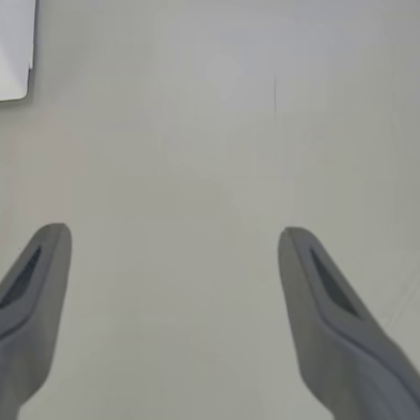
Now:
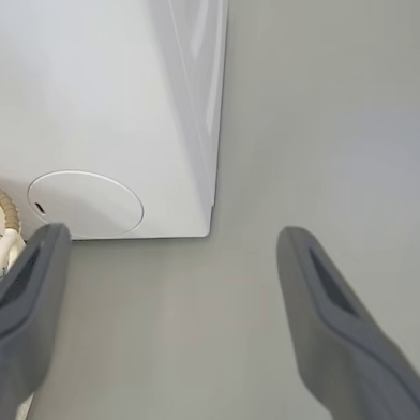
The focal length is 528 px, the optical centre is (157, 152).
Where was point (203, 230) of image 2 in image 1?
[19, 93]
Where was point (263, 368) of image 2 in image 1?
[83, 214]
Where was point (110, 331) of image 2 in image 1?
out of view
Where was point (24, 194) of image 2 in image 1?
out of view
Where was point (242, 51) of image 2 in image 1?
out of view
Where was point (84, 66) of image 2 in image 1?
out of view
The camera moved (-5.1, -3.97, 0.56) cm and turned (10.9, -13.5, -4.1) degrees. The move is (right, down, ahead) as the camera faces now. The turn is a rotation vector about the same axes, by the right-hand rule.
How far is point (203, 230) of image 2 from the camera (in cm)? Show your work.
Match in image 1: (19, 93)
Lens distortion: small
Corrected for the turn = (19, 93) rotated by (-10.9, 13.5, 4.1) degrees = (148, 189)
Disparity in x = 148 - 203 = -55 px
Pixels from centre = 148 - 157 = -9 px
Depth = (focal length × move right - pixels from centre × move ahead) / disparity = (528 × (-5.1) - (-9) × 0.56) / (-55) = (-2692.8 - (-5.04)) / (-55) = -2687.76 / (-55) = 48.9 cm
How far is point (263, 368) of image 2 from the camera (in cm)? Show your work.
Match in image 1: (83, 214)
Lens distortion: small
Corrected for the turn = (83, 214) rotated by (-10.9, 13.5, 4.1) degrees = (200, 318)
Disparity in x = 200 - 263 = -63 px
Pixels from centre = 200 - 157 = 43 px
Depth = (focal length × move right - pixels from centre × move ahead) / disparity = (528 × (-5.1) - 43 × 0.56) / (-63) = (-2692.8 - 24.08) / (-63) = -2716.88 / (-63) = 43.1 cm
